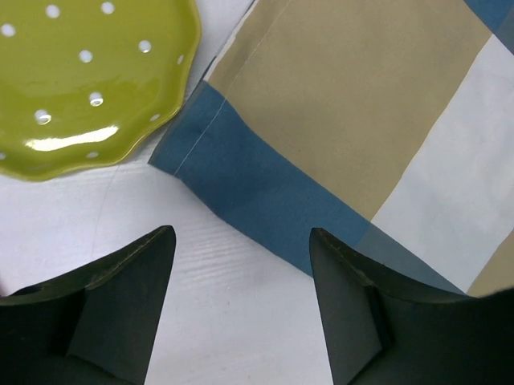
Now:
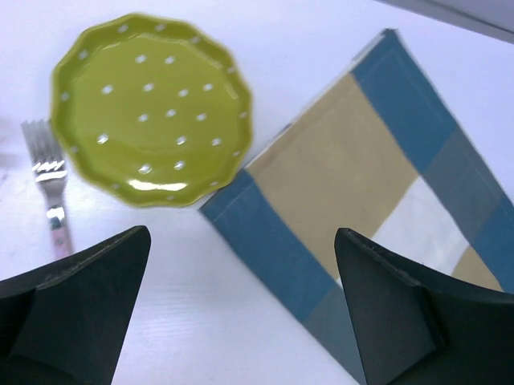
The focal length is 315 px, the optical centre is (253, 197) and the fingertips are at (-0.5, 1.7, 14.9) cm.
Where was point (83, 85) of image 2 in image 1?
out of view
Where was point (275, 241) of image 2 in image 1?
[272, 184]
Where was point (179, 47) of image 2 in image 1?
out of view
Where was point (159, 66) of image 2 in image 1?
out of view
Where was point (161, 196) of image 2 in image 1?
[79, 154]
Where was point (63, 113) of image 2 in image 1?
out of view
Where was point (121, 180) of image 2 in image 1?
[13, 144]
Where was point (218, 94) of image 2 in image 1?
out of view
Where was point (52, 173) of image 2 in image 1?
out of view
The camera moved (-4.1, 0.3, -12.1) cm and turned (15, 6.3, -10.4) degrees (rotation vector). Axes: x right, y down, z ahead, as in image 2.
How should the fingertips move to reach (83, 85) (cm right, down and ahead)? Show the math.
Same point in image 1: out of view, so can't triangulate
Depth by eye ≈ 29.7 cm
Right of the camera ≈ -16.3 cm
Down from the camera ≈ -10.8 cm
From the fingertips = (right, down, depth) - fingertips = (-16.3, -10.8, 29.7) - (-0.5, 1.7, 14.9) = (-15.8, -12.5, 14.8) cm
Is that point where the fingertips would close? no
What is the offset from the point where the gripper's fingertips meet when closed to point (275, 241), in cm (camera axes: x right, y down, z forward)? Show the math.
Same point in image 1: (272, 184)
Lens distortion: small
With the camera's turn undone = (272, 184) rotated by (-15, -6.3, 10.4) degrees = (232, 268)
Shift in x = 232 - 275 = -43 px
Pixels from centre = 232 - 253 = -21 px
Depth = (focal length * move right - pixels from centre * move ahead) / shift = (315 * (-4.1) - (-21) * (-12.1)) / (-43) = (-1291.5 - 254.1) / (-43) = -1545.6 / (-43) = 35.9 cm
Right of the camera = (x - centre x) * depth / focal length = (275 - 253) * 35.9 / 315 = 2.5 cm
Down from the camera = (y - centre y) * depth / focal length = (241 - 197) * 35.9 / 315 = 5.0 cm
From the fingertips = (right, down, depth) - fingertips = (2.5, 5.0, 35.9) - (-0.5, 1.7, 14.9) = (3.0, 3.3, 21.0) cm
Is that point where the fingertips would close? no
